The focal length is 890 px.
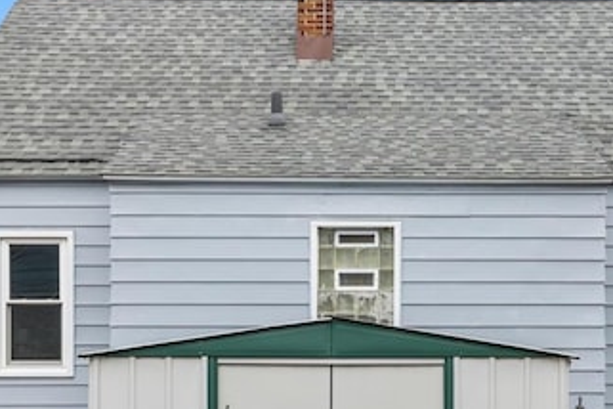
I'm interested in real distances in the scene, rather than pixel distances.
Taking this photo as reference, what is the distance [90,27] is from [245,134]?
3.63 m

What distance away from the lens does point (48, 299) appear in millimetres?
10170

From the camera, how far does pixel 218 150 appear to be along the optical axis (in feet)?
32.0

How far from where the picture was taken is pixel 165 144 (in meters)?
9.87

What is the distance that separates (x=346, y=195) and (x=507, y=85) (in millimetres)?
3077

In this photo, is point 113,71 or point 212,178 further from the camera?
point 113,71

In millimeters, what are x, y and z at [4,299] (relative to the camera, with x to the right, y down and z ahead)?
(-3342, 1058, 10122)

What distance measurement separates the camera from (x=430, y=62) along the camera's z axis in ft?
38.3

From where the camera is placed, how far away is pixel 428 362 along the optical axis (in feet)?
22.2

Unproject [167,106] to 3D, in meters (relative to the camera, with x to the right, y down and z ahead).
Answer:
(-1.65, -1.16, 10.87)

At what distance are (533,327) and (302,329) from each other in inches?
134

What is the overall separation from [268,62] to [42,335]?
4.40 metres

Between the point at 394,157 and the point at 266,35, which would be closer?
the point at 394,157

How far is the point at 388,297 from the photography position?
31.0 feet

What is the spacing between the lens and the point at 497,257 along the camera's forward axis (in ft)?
30.5

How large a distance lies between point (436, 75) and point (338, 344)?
18.0 ft

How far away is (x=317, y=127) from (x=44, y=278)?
11.5 feet

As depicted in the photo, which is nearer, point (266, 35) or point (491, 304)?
point (491, 304)

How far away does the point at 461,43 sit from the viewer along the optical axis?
39.7 ft

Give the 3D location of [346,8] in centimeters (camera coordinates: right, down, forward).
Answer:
(58, -279, 1297)

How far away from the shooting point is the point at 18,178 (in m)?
10.1
